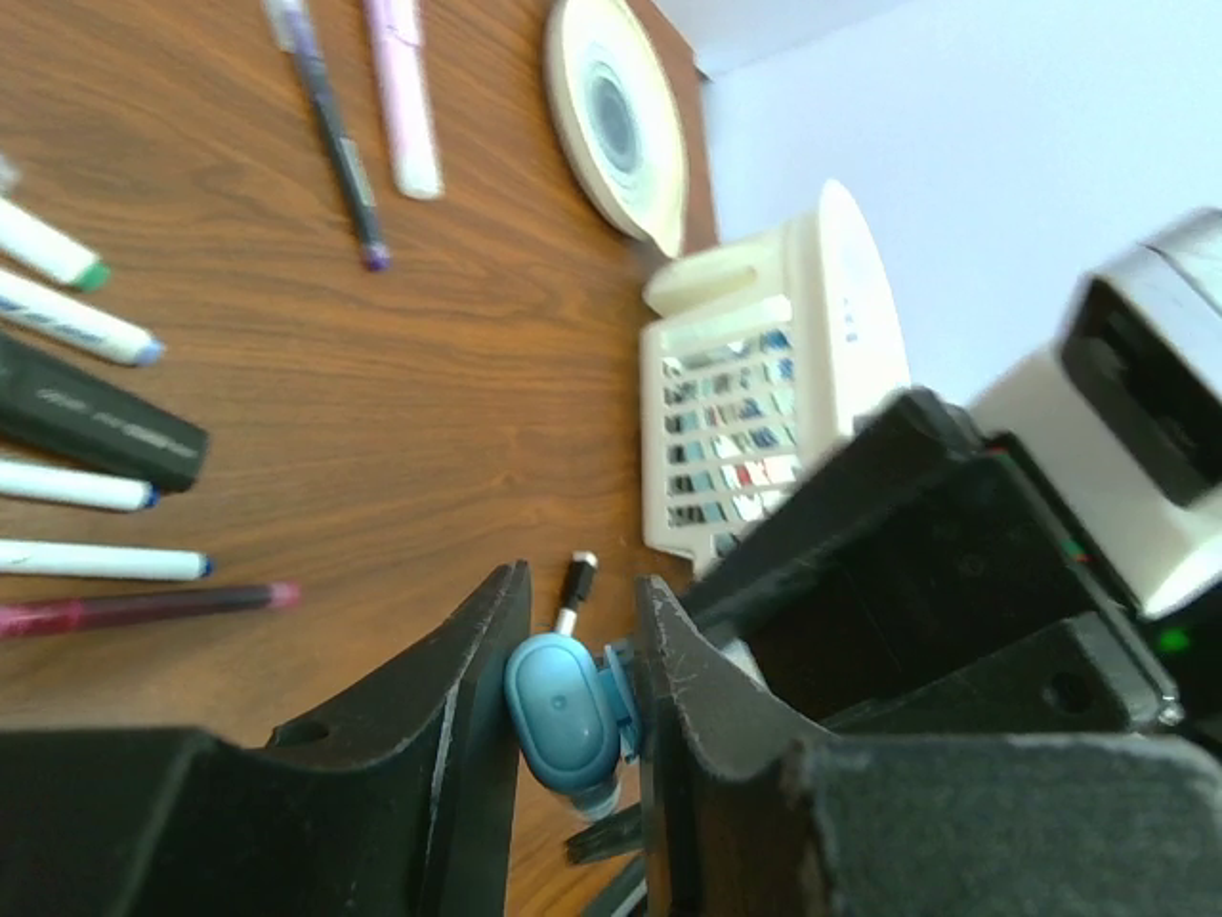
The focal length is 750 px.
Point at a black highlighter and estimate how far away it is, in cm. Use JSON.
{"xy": [58, 409], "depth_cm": 21.4}
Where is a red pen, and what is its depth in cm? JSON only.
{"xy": [62, 616], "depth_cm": 21.5}
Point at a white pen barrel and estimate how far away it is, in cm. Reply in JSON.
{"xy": [35, 558], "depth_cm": 21.3}
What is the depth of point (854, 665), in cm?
18.4
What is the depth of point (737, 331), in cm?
52.4
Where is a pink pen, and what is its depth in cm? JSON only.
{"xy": [396, 33], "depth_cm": 36.2}
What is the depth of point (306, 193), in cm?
32.1
